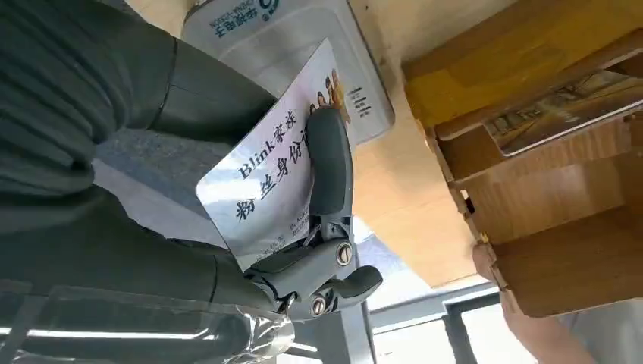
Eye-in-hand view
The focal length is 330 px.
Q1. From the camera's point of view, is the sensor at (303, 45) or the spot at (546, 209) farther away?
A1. the spot at (546, 209)

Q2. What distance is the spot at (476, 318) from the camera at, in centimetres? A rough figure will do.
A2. about 314 centimetres

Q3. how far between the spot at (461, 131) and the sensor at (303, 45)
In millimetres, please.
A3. about 94 millimetres

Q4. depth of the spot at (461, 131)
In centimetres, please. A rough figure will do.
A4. about 17 centimetres

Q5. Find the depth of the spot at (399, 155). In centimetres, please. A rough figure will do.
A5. about 29 centimetres

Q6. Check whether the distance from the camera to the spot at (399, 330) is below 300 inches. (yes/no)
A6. yes

